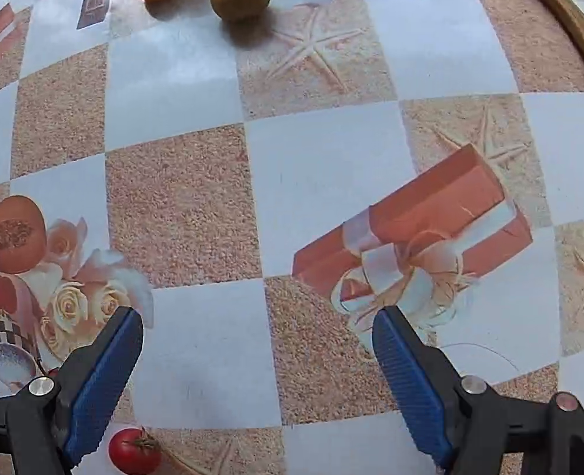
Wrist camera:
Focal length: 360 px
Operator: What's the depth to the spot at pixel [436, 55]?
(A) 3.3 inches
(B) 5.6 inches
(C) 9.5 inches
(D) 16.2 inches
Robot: B
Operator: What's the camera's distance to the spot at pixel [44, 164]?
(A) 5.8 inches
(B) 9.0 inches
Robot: A
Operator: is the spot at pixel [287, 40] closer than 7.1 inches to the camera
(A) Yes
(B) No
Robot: A
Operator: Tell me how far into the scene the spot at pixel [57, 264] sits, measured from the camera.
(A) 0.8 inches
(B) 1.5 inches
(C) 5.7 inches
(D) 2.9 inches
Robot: C
